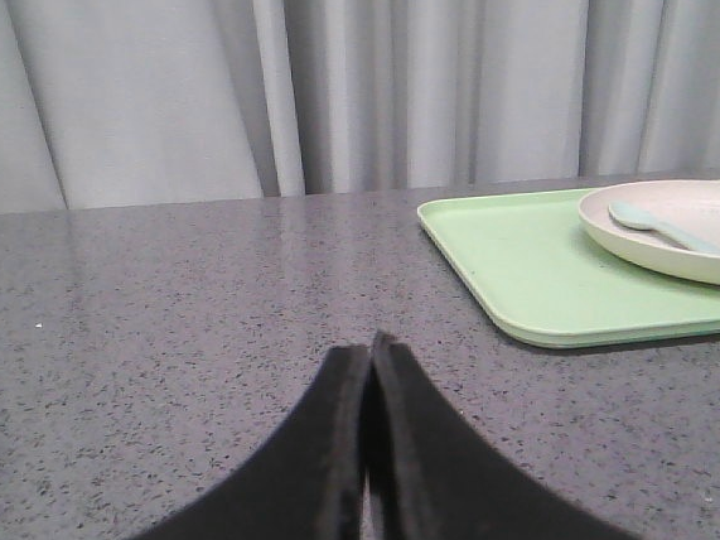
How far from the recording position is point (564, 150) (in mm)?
677

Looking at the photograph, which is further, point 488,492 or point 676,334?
point 676,334

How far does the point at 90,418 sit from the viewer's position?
0.951ft

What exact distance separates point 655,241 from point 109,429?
0.383 metres

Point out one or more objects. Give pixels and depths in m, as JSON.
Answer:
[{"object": "pale blue spoon", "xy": [657, 225], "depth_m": 0.468}, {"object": "light green tray", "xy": [518, 264], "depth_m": 0.439}]

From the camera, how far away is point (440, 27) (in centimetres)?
60.4

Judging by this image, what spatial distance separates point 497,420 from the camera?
274mm

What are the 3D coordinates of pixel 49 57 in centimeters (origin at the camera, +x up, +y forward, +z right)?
(19.8, 57.6, -28.9)

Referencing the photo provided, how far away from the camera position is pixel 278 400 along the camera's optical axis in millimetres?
296

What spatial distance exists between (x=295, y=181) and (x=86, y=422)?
0.396m

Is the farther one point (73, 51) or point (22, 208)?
point (22, 208)

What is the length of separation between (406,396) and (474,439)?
16 mm

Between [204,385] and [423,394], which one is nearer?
[423,394]

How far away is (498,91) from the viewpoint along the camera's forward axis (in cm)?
64.9

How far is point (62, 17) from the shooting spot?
1.847ft

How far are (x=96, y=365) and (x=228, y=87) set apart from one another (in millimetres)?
355

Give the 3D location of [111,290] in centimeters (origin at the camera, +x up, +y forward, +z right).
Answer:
(-1.4, 43.2, -17.1)

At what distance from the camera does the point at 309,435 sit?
0.084 metres
